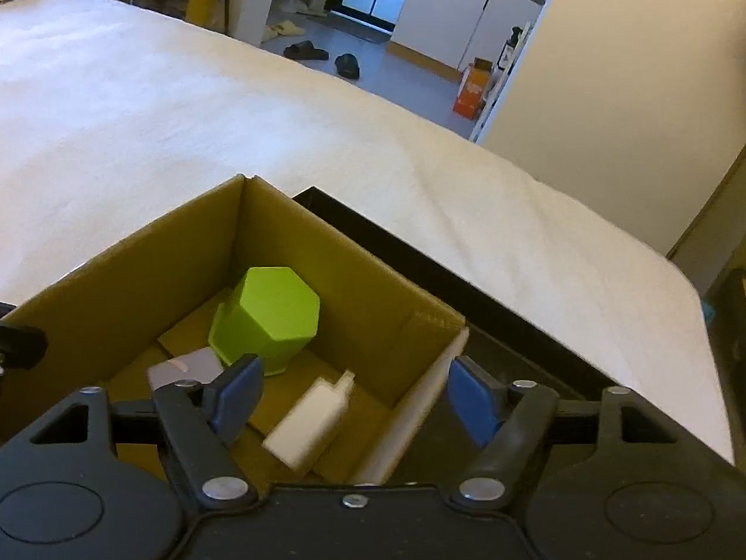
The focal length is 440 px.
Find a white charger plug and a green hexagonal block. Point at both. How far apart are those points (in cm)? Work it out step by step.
White charger plug: at (308, 422), depth ≈ 20.7 cm
Green hexagonal block: at (267, 320), depth ≈ 22.1 cm
Offset in the image plane ≈ 5.4 cm
Depth offset = 22.1 - 20.7 = 1.4 cm
Distance = √(offset in the image plane² + depth offset²) = √(5.4² + 1.4²) = 5.6 cm
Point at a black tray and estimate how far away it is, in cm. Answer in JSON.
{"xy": [523, 334], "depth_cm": 32.9}
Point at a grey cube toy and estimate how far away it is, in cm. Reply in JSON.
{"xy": [184, 365], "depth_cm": 19.6}
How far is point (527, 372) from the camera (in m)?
0.328
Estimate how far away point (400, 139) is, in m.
0.587
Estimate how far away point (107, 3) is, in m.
0.734
